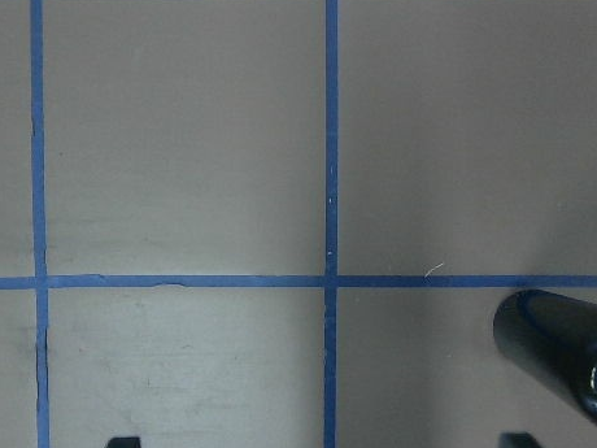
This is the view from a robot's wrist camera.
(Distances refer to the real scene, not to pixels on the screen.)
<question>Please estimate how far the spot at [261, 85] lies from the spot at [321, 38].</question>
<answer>Approximately 6.1 cm.</answer>
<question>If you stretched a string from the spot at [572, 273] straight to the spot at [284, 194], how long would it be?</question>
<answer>Approximately 24.6 cm.</answer>
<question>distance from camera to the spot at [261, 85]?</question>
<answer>Approximately 49.0 cm.</answer>
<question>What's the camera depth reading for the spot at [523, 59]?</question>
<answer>Approximately 49.6 cm.</answer>
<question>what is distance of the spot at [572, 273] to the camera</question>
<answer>Approximately 50.5 cm.</answer>
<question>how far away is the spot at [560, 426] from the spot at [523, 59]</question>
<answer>Approximately 30.6 cm.</answer>
